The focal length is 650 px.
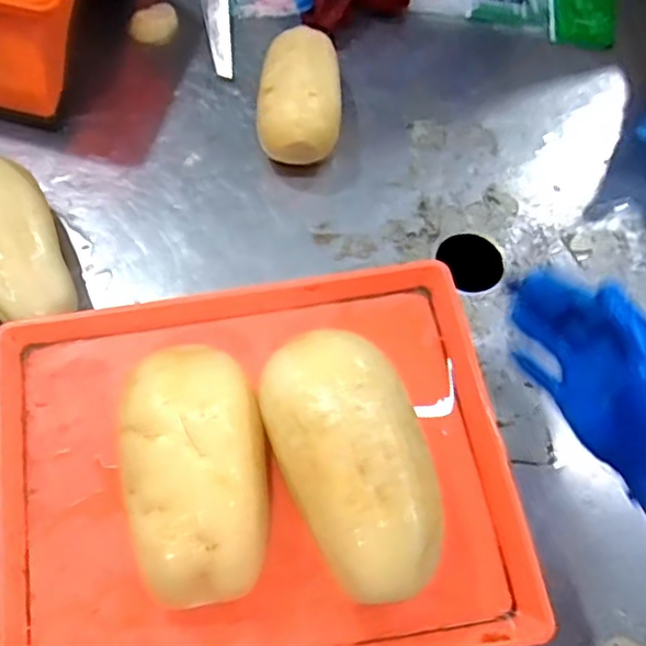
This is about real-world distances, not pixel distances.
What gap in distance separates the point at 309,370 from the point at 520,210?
0.372 meters

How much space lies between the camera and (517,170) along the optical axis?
2.130 ft

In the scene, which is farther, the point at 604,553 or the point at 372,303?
the point at 604,553

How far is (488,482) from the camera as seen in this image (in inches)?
15.26

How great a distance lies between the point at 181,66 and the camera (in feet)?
2.230

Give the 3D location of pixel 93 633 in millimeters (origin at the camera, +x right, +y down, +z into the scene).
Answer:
(-128, 173, 342)

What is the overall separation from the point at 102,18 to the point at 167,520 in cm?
57.8

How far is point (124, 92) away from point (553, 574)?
0.591 m

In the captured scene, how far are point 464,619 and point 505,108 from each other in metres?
0.502

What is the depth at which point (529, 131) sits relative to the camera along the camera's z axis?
67.0cm

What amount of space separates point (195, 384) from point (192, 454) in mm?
39

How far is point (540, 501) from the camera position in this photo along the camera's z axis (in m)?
0.524

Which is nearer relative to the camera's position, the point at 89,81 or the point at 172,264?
the point at 172,264

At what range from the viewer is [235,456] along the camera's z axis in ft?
1.080

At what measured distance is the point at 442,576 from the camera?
1.207 feet

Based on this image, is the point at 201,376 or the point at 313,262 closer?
the point at 201,376

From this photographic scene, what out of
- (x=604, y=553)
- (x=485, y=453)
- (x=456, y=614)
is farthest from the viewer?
(x=604, y=553)

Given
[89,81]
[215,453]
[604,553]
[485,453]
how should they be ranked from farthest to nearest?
[89,81] > [604,553] > [485,453] > [215,453]

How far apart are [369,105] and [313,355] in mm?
401

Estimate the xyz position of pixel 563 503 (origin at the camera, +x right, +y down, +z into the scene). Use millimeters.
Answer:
(186, 143, 522)

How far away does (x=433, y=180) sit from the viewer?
2.087ft

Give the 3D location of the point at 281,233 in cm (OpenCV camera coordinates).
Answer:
(-3.9, -8.1, 59.9)

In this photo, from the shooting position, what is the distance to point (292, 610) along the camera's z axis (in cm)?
35.4
